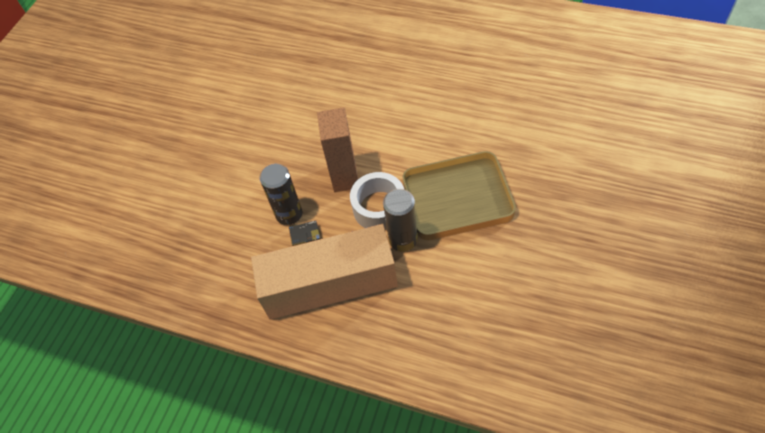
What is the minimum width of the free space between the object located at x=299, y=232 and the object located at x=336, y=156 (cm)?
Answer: 7.8
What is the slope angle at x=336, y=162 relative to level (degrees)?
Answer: 90
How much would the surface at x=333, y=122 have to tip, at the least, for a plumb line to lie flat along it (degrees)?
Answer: 90
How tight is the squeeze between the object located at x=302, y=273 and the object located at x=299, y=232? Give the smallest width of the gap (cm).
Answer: 4.4
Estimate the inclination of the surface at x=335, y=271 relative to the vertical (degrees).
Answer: 90
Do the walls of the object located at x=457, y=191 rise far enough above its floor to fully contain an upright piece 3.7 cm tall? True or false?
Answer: false
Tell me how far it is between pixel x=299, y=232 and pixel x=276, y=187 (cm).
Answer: 11.6
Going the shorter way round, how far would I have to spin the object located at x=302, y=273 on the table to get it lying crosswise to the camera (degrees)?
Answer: 14
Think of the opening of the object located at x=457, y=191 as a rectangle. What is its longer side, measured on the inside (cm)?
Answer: 18.0
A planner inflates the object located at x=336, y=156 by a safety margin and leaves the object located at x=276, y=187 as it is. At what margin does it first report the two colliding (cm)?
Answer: 7.0
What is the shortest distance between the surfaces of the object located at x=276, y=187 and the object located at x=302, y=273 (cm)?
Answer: 9.8
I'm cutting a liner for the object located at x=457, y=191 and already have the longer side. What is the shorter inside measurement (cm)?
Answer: 14.7
